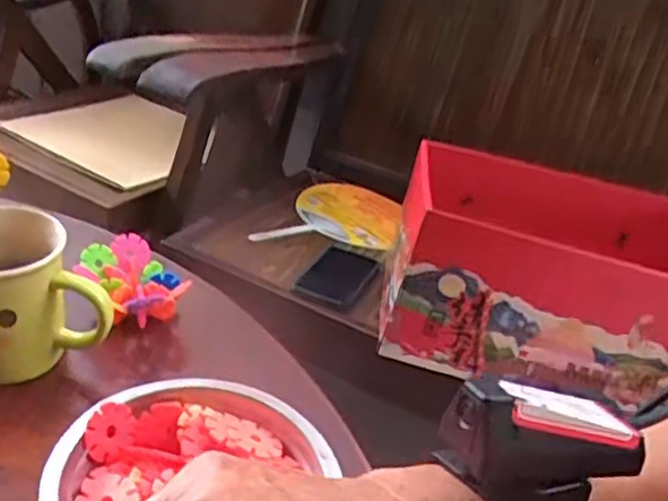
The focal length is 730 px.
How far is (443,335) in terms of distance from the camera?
0.79m

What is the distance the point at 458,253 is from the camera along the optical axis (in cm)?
75.0

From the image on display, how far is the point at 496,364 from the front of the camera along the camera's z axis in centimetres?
79.4

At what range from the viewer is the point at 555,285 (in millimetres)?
751

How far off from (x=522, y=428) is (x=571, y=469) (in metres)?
0.03

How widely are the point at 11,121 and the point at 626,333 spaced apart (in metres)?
0.96

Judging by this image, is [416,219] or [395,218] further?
[395,218]

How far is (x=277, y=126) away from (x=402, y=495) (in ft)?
3.06

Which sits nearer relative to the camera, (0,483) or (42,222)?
(0,483)

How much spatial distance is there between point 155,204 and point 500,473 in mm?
879

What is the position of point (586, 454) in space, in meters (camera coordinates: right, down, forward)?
(0.092, 0.075, 0.278)

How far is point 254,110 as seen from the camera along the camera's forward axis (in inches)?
43.29

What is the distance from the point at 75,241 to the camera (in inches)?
23.27

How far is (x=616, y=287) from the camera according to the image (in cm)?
73.5

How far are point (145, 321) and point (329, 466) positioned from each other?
0.19 m

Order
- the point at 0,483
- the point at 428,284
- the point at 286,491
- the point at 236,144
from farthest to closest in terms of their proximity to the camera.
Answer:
the point at 236,144 → the point at 428,284 → the point at 0,483 → the point at 286,491

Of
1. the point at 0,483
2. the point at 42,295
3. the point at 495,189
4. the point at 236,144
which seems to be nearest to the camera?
the point at 0,483

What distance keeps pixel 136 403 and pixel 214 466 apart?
156 millimetres

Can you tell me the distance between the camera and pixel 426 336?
31.18 inches

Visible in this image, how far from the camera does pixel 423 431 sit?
843 mm

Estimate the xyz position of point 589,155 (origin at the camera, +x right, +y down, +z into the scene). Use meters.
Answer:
(0.421, -0.157, 1.255)

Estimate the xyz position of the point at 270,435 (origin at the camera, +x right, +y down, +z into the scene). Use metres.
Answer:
(-0.035, 0.103, 0.404)
